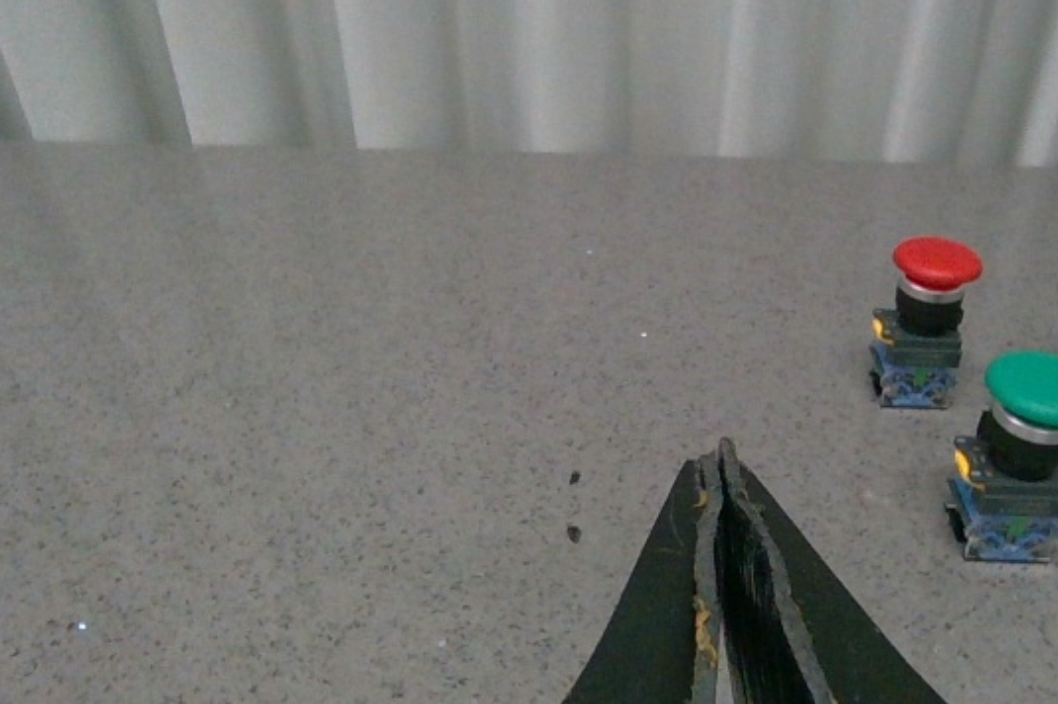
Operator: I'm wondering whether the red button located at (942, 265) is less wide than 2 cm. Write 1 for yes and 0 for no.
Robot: 0
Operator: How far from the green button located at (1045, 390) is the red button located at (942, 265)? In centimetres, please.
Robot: 9.3
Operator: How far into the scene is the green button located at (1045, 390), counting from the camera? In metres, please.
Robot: 0.263
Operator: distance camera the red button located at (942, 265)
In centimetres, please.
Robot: 34.4
